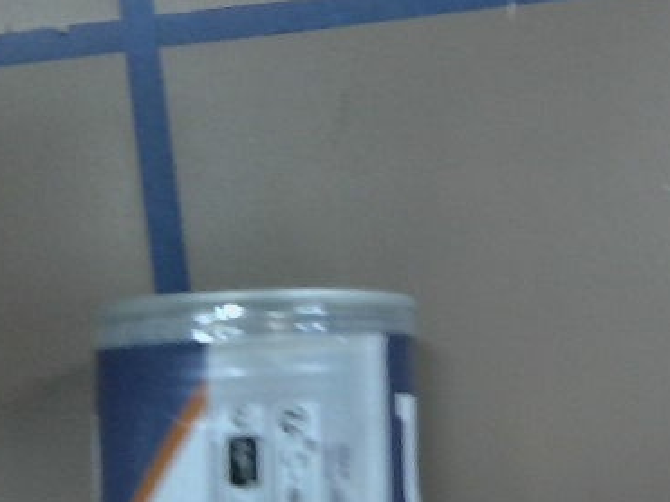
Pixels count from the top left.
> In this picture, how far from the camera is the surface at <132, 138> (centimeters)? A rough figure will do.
25cm
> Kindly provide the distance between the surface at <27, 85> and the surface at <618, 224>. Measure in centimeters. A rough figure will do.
18cm
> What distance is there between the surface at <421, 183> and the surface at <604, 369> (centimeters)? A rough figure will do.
8cm
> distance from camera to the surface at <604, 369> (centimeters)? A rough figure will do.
24cm
